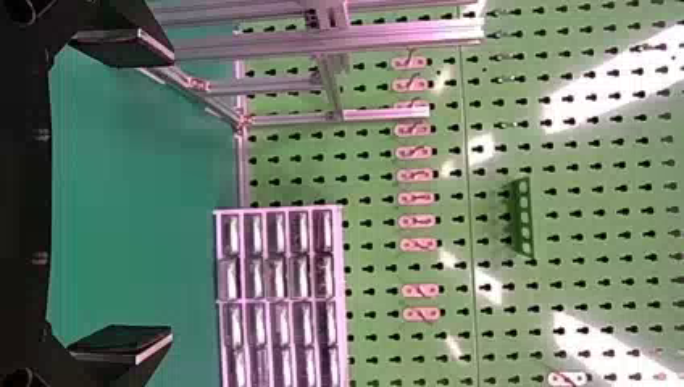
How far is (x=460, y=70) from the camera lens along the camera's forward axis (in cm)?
76.2

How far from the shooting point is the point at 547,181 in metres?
0.744

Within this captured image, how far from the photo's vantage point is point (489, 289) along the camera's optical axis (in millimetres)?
749

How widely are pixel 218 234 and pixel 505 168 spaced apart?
0.607 m

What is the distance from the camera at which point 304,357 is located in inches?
24.29

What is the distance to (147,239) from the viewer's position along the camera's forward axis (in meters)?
0.442

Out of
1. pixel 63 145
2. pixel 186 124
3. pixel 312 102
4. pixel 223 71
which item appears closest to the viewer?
pixel 63 145

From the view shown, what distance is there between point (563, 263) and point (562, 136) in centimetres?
27.4

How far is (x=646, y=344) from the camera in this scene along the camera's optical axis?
2.374 ft

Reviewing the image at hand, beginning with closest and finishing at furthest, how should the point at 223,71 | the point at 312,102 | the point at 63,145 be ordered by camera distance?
the point at 63,145
the point at 223,71
the point at 312,102

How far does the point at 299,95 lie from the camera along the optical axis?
0.781 meters

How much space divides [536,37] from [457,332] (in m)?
0.666

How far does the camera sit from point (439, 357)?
751 mm

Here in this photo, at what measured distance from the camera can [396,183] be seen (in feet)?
2.500

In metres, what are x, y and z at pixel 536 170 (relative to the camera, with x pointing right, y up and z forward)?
(0.415, 0.058, 0.746)

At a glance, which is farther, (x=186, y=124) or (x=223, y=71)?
(x=223, y=71)

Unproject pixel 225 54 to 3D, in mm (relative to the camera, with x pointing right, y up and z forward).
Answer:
(-124, 149, 362)

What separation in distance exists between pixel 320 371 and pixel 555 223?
0.570 meters

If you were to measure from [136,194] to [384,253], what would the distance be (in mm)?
495

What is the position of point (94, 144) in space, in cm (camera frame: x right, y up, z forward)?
(-25.9, 5.5, 35.8)

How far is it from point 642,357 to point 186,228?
36.87 inches

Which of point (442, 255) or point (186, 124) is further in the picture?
point (442, 255)

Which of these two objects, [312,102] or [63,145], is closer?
[63,145]
